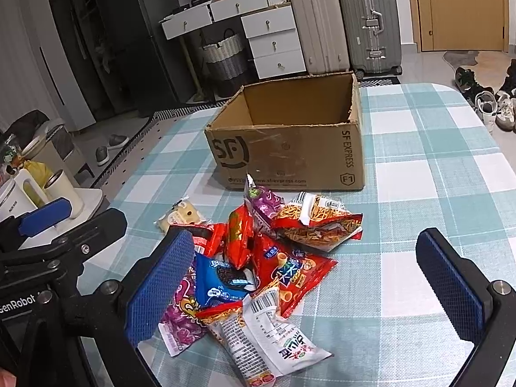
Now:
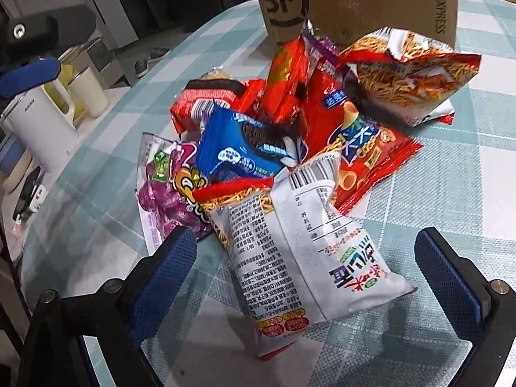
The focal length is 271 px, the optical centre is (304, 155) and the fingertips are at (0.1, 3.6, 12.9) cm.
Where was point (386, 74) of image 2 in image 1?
[302, 230]
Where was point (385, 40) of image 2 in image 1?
[300, 206]
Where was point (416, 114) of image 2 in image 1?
[327, 247]
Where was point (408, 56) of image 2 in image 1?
[314, 219]
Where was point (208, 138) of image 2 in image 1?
[199, 281]
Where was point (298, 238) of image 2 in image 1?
[260, 338]
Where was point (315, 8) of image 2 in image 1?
[254, 156]
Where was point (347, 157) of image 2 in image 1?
[284, 283]
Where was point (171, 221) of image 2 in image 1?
[181, 329]
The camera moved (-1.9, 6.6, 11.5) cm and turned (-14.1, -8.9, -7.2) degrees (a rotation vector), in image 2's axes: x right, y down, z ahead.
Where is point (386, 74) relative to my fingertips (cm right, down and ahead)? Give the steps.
Same point in image 1: (302, 230)
Lens distortion: too large to triangulate
Depth by eye ≈ 17.1 cm
Right of the camera ≈ 5.5 cm
Down from the camera ≈ -5.5 cm
Offset = (right, down, depth) - fingertips = (5.5, -5.5, 17.1) - (0.1, 3.6, 12.9) = (5.4, -9.1, 4.2) cm
Between the fingers? no
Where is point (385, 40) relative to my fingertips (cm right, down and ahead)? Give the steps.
Same point in image 1: (300, 206)
Lens distortion: too large to triangulate
Depth by eye ≈ 16.9 cm
Right of the camera ≈ 5.6 cm
Down from the camera ≈ -8.0 cm
Offset = (right, down, depth) - fingertips = (5.6, -8.0, 16.9) - (0.1, 3.6, 12.9) = (5.5, -11.6, 4.0) cm
Between the fingers? no
